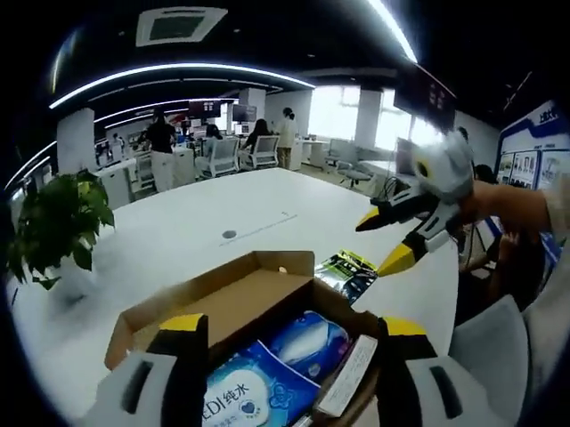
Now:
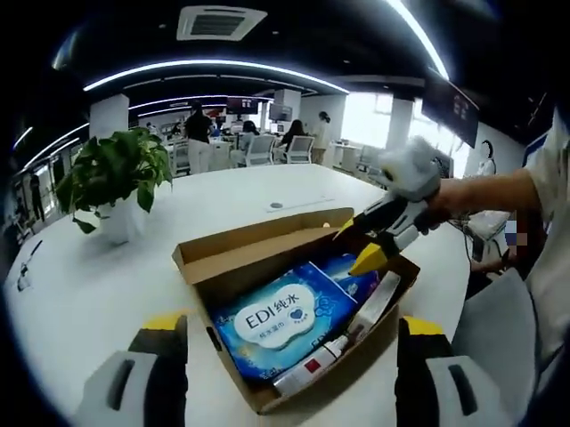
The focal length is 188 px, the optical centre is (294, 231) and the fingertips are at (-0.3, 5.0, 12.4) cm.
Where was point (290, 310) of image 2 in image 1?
[241, 403]
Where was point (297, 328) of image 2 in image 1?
[250, 423]
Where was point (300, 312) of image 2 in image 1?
[252, 406]
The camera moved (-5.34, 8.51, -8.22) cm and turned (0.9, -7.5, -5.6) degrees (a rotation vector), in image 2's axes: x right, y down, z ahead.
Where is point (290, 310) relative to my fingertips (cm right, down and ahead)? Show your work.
Same point in image 1: (241, 403)
Lens distortion: too large to triangulate
Estimated depth ≈ 22.0 cm
Right of the camera ≈ -0.4 cm
Down from the camera ≈ 9.8 cm
Offset = (right, down, depth) − fingertips = (-0.4, 9.8, 22.0) − (-0.3, 5.0, 12.4) = (-0.1, 4.8, 9.6) cm
Between the fingers? no
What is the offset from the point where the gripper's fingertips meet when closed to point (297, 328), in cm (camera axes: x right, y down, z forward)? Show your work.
Same point in image 1: (250, 423)
Lens distortion: too large to triangulate
Estimated depth ≈ 20.0 cm
Right of the camera ≈ 0.3 cm
Down from the camera ≈ 11.3 cm
Offset = (right, down, depth) − fingertips = (0.3, 11.3, 20.0) − (-0.3, 5.0, 12.4) = (0.6, 6.3, 7.6) cm
Between the fingers? no
